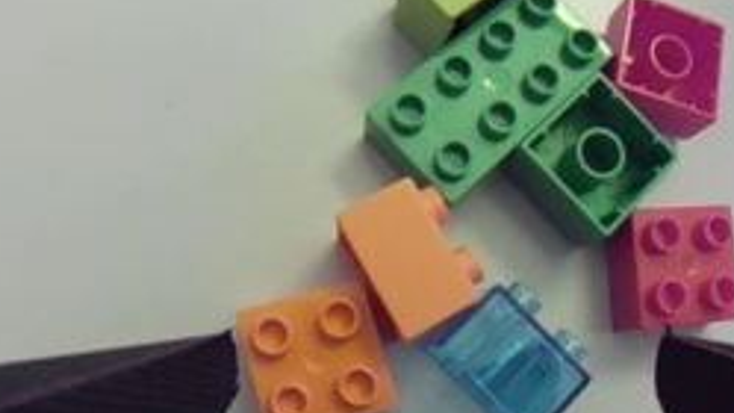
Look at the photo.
In the photo, the orange brick seen at (305, 334) appears, relative to the wider green brick seen at (502, 78), more to the left.
Along the image's vertical axis, the wider green brick seen at (502, 78) is displaced from the orange brick seen at (305, 334) in this direction: up.
